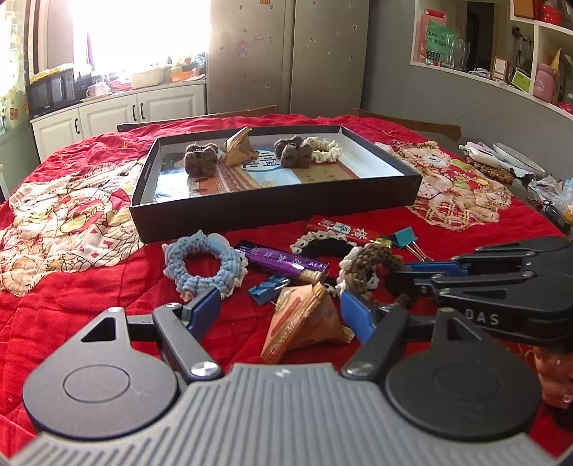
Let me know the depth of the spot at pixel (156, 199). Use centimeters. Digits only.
27.8
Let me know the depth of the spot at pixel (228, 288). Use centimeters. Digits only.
18.3
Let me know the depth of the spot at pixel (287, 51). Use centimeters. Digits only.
120.2
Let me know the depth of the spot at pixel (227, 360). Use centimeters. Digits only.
14.5
